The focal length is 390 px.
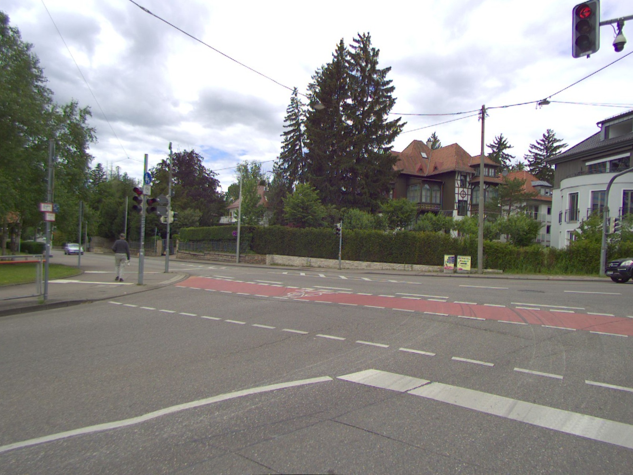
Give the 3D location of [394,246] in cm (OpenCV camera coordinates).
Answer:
(552, 63, 2801)

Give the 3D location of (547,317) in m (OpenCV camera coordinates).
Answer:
(4.51, 1.50, 7.77)

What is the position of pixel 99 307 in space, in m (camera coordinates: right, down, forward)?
(-4.80, 1.49, 8.43)

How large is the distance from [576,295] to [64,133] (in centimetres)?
2372

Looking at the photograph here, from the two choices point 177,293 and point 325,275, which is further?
point 325,275

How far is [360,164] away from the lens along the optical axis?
4180 cm

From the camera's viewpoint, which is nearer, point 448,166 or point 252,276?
point 252,276

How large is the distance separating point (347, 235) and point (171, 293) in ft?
66.2

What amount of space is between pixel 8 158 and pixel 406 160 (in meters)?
48.1

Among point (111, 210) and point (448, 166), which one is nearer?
point (448, 166)

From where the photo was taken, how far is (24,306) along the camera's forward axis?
8215 millimetres

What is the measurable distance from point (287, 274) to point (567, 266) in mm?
17786

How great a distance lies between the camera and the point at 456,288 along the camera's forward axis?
12.8m

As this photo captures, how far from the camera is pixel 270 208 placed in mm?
69720

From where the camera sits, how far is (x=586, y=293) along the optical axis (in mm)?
11878

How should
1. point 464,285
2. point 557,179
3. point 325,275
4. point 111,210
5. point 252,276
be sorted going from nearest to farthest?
point 464,285, point 252,276, point 325,275, point 557,179, point 111,210

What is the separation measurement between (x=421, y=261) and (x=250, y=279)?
15.8 m

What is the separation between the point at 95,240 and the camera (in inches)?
2908

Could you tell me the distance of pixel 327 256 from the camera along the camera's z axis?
3000 cm

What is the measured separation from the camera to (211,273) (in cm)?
1687

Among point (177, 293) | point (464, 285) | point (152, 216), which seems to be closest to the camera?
point (177, 293)

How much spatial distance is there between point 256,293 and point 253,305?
2106mm

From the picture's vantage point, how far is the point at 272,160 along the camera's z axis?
6092cm
